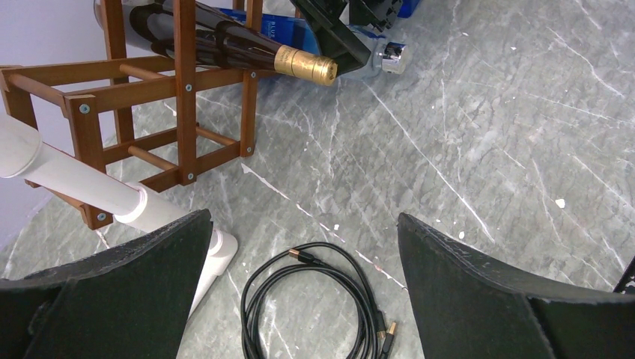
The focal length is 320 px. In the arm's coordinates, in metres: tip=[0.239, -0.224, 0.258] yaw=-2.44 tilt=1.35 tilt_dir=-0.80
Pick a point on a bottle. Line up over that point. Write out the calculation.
Bottle: pixel (232, 48)
Where the gripper would land: (369, 290)
Gap right in the picture ≈ -0.120 m
Gap up in the picture ≈ 0.243 m
Picture right, in the arm's axes = (cos(yaw), sin(yaw)) = (cos(-2.44), sin(-2.44)) = (-0.764, -0.645)
Picture up, in the arm's axes = (-sin(yaw), cos(yaw)) = (0.645, -0.764)
Move = gap right × picture right + gap up × picture up = -0.120 × (-0.764, -0.645) + 0.243 × (0.645, -0.764) = (0.248, -0.108) m
Goal = tip + move = (0.239, -0.224) + (0.248, -0.108) = (0.487, -0.332) m
Length of the move = √(0.248² + (-0.108)²) = 0.270 m
Lined up before moving (within 0.02 m)? 0.270 ≥ 0.02, so no
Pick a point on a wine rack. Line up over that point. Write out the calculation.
Wine rack: pixel (34, 80)
Where the gripper would land: (369, 290)
Gap right in the picture ≈ -0.289 m
Gap up in the picture ≈ 0.172 m
Picture right, in the arm's axes = (cos(yaw), sin(yaw)) = (cos(-2.44), sin(-2.44)) = (-0.764, -0.645)
Picture up, in the arm's axes = (-sin(yaw), cos(yaw)) = (0.645, -0.764)
Move = gap right × picture right + gap up × picture up = -0.289 × (-0.764, -0.645) + 0.172 × (0.645, -0.764) = (0.332, 0.055) m
Goal = tip + move = (0.239, -0.224) + (0.332, 0.055) = (0.571, -0.169) m
Length of the move = √(0.332² + 0.055²) = 0.337 m
Lined up before moving (within 0.02 m)? 0.337 ≥ 0.02, so no
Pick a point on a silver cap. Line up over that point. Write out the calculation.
Silver cap: pixel (395, 60)
Where the gripper would land: (369, 290)
Gap right in the picture ≈ 0.056 m
Gap up in the picture ≈ 0.251 m
Picture right, in the arm's axes = (cos(yaw), sin(yaw)) = (cos(-2.44), sin(-2.44)) = (-0.764, -0.645)
Picture up, in the arm's axes = (-sin(yaw), cos(yaw)) = (0.645, -0.764)
Move = gap right × picture right + gap up × picture up = 0.056 × (-0.764, -0.645) + 0.251 × (0.645, -0.764) = (0.119, -0.228) m
Goal = tip + move = (0.239, -0.224) + (0.119, -0.228) = (0.358, -0.452) m
Length of the move = √(0.119² + (-0.228)²) = 0.257 m
Lined up before moving (within 0.02 m)? 0.257 ≥ 0.02, so no
